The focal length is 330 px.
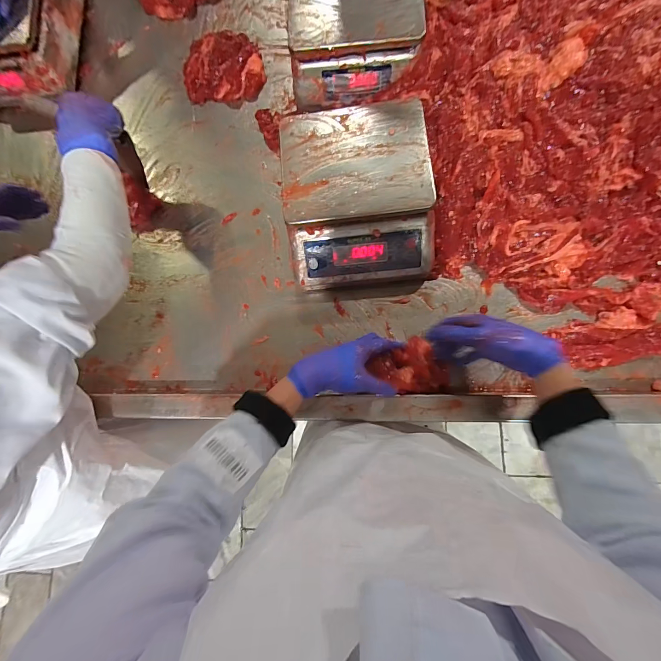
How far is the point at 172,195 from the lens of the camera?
65.3 cm

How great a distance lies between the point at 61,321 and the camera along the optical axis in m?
0.355

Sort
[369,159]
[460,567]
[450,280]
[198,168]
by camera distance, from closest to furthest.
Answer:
[460,567], [369,159], [450,280], [198,168]

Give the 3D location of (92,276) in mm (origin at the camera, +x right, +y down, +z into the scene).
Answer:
(-281, -63, 395)

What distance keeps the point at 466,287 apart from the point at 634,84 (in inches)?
14.64

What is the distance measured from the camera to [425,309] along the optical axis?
55.8 centimetres

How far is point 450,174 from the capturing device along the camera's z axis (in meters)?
0.548

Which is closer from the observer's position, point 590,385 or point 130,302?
point 590,385

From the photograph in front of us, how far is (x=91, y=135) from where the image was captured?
45.2cm

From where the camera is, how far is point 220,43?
2.200 feet

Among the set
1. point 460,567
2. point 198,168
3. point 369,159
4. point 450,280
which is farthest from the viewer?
point 198,168

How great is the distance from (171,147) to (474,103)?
57.6cm

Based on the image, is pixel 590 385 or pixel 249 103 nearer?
pixel 590 385

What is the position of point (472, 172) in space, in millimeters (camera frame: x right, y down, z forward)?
(229, -253, 536)

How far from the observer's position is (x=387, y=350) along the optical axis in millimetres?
497

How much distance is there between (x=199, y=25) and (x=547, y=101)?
702 mm

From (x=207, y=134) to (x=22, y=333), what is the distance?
0.524 meters

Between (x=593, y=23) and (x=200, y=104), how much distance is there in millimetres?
703

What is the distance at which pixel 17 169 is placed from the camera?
699 mm

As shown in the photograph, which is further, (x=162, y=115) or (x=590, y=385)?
(x=162, y=115)

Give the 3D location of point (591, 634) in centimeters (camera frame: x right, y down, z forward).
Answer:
(10.1, 11.8, 13.0)

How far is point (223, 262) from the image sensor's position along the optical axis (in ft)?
2.002

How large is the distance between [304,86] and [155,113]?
32.6 centimetres
